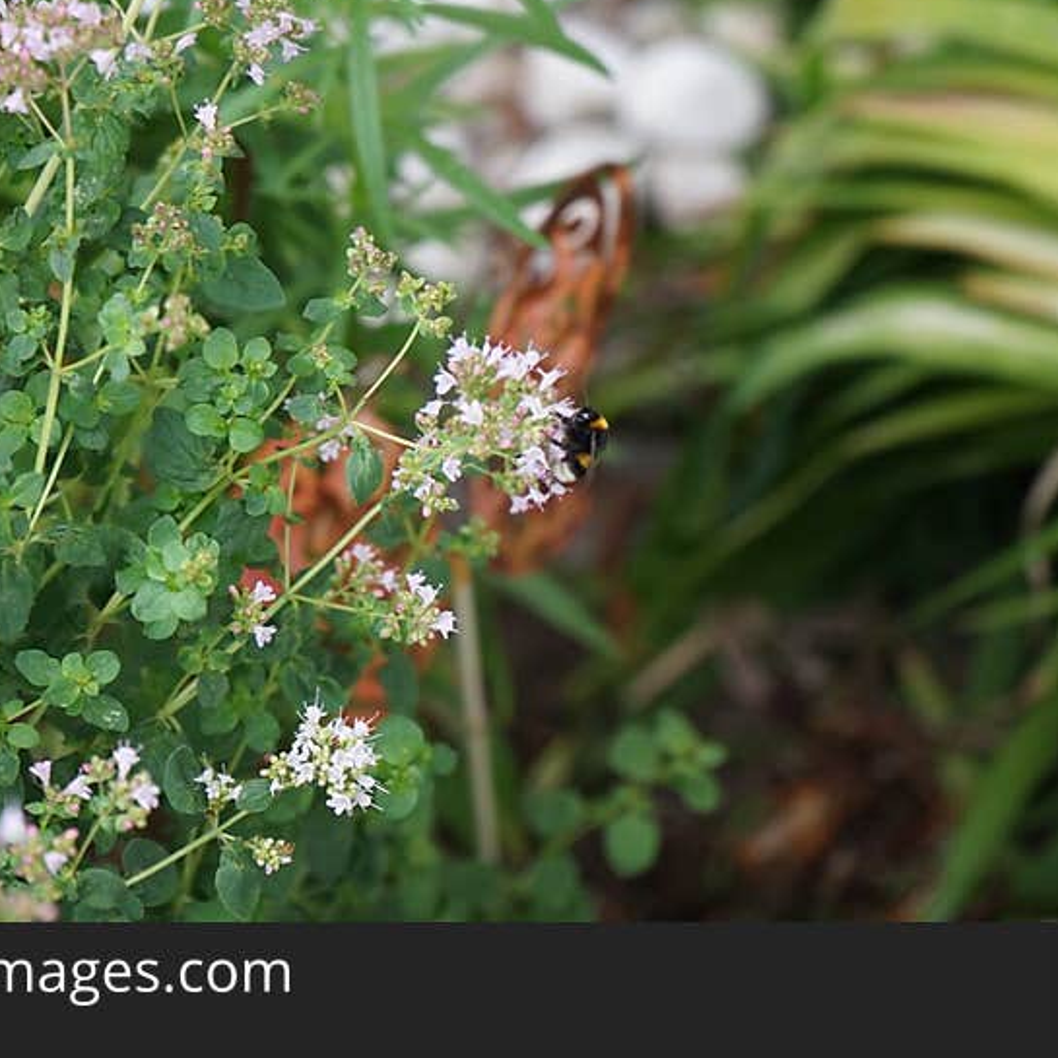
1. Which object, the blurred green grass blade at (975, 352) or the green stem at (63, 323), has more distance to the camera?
The blurred green grass blade
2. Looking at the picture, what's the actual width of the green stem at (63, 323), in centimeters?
Around 0.2 centimeters
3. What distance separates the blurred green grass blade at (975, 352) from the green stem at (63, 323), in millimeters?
Around 516 millimeters
